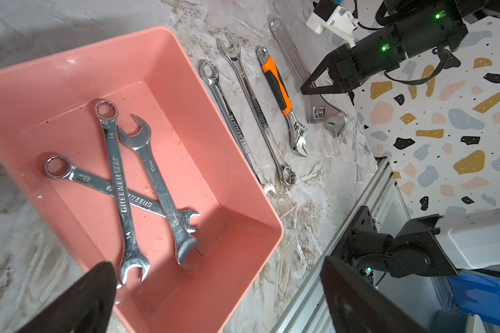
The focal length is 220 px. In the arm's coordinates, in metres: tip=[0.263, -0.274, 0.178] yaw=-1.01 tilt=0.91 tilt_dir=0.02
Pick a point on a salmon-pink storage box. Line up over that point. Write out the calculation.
Salmon-pink storage box: pixel (197, 155)
Spot straight below the gripper: (136, 238)
Gap right in the picture ≈ 0.061 m
Gap up in the picture ≈ 0.086 m
Picture right, in the arm's axes = (cos(yaw), sin(yaw)) = (cos(-1.01), sin(-1.01)) = (0.532, -0.847)
Picture up, in the arm's axes = (-sin(yaw), cos(yaw)) = (0.847, 0.532)
Move = gap right · picture right + gap up · picture up = 0.061 · (0.532, -0.847) + 0.086 · (0.847, 0.532) = (0.105, -0.006) m
New position = tip + move = (0.263, -0.274) + (0.105, -0.006) = (0.368, -0.280) m
Distance to move = √(0.105² + (-0.006)²) = 0.105 m
Already lined up (within 0.02 m)? 0.105 ≥ 0.02, so no
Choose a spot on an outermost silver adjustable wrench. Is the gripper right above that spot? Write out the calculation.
Outermost silver adjustable wrench: pixel (319, 111)
Spot straight below the gripper: (136, 238)
Gap right in the picture ≈ 0.351 m
Gap up in the picture ≈ 0.214 m
Picture right, in the arm's axes = (cos(yaw), sin(yaw)) = (cos(-1.01), sin(-1.01)) = (0.532, -0.847)
Picture up, in the arm's axes = (-sin(yaw), cos(yaw)) = (0.847, 0.532)
Move = gap right · picture right + gap up · picture up = 0.351 · (0.532, -0.847) + 0.214 · (0.847, 0.532) = (0.368, -0.183) m
New position = tip + move = (0.263, -0.274) + (0.368, -0.183) = (0.631, -0.457) m
Distance to move = √(0.368² + (-0.183)²) = 0.411 m
Lined up (within 0.02 m)? 0.411 ≥ 0.02, so no
